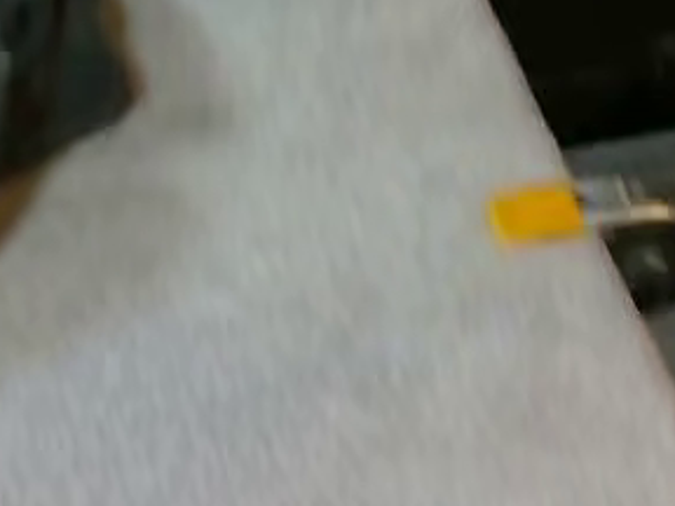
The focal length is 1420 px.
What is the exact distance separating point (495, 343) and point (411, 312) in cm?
3.4

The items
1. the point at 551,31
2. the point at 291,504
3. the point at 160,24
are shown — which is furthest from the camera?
the point at 551,31

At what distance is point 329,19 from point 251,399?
213 millimetres

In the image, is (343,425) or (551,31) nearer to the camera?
(343,425)

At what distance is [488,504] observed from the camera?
0.456 metres

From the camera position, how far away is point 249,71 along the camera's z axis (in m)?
0.629

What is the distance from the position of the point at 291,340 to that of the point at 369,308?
31 millimetres

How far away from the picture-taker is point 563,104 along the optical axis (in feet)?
4.065

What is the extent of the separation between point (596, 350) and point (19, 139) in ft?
0.858

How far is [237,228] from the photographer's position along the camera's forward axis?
56.6 centimetres

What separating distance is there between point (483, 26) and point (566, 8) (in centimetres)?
59.4

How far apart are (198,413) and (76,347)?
6.4 centimetres

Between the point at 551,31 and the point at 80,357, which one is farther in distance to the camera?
the point at 551,31

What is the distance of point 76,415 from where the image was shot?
1.691ft

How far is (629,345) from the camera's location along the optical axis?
19.28 inches

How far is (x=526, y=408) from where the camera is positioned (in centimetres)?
47.9

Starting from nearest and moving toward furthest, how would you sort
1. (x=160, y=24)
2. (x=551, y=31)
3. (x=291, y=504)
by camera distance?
(x=291, y=504), (x=160, y=24), (x=551, y=31)

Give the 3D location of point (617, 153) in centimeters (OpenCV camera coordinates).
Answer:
(23.6, -8.5, 122.7)

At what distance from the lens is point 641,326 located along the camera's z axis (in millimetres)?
497

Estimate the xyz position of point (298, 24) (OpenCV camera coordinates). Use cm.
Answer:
(-1.7, -10.4, 64.6)

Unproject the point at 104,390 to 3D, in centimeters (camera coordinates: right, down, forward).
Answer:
(-8.5, 5.0, 52.1)

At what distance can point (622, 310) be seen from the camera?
1.644 feet
